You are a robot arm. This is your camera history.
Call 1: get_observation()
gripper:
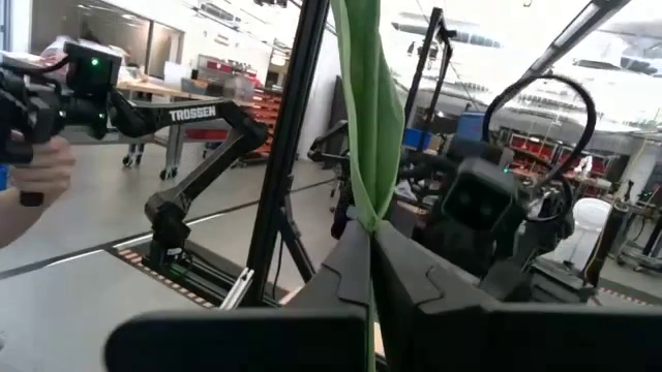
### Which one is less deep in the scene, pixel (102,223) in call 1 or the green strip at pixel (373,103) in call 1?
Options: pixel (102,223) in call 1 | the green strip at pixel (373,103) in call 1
the green strip at pixel (373,103) in call 1

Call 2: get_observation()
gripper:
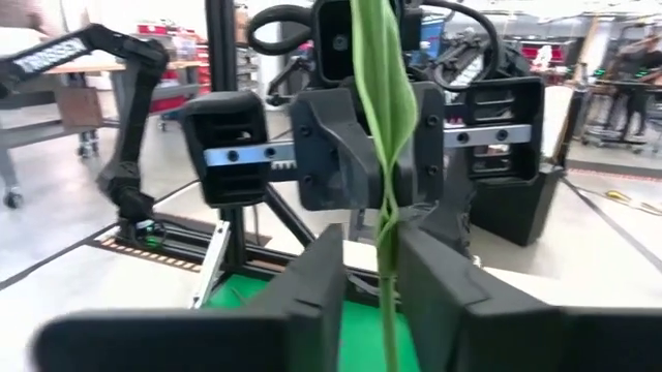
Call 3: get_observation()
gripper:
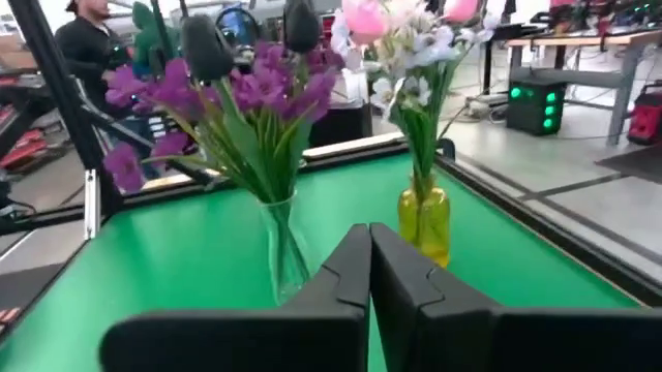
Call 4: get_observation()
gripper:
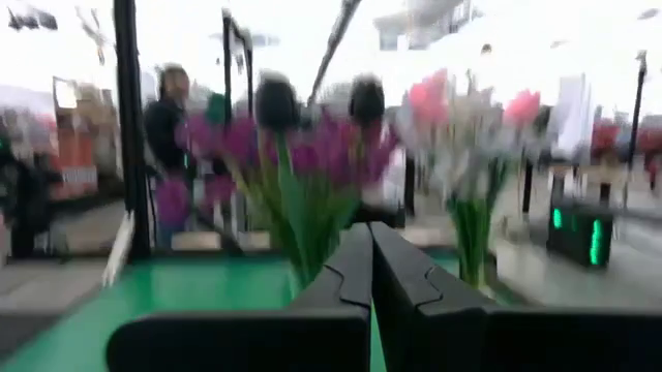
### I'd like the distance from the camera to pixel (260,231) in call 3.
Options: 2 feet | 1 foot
2 feet

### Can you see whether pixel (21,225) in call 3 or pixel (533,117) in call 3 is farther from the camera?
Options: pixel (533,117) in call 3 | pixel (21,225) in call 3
pixel (533,117) in call 3

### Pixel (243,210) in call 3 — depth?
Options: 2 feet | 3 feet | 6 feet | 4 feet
2 feet

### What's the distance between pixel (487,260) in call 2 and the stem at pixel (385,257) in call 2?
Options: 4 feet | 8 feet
8 feet

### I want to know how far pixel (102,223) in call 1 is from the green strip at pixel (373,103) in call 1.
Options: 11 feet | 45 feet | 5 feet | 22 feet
11 feet

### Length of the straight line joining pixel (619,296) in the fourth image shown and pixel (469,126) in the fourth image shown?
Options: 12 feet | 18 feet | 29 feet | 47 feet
12 feet

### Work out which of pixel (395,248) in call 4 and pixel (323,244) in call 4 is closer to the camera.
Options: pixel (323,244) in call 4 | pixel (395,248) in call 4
pixel (395,248) in call 4

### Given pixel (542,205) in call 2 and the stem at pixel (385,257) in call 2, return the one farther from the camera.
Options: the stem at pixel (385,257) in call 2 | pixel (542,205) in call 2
pixel (542,205) in call 2

